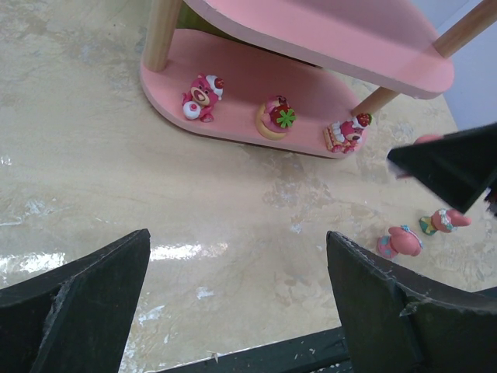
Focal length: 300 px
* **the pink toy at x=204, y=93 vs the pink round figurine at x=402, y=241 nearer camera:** the pink toy
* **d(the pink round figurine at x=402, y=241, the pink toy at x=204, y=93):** 36 centimeters
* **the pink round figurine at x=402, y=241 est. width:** 4 centimeters
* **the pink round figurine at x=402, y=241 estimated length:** 6 centimeters
